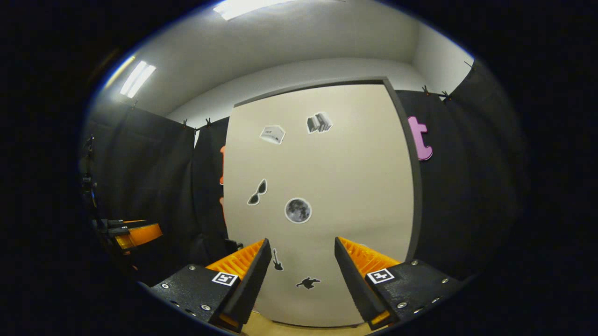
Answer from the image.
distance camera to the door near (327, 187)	25.9 cm
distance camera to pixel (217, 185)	77.5 cm
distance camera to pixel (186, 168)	77.5 cm
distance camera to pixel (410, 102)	71.1 cm
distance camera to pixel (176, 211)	73.7 cm
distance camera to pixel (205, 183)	77.6 cm
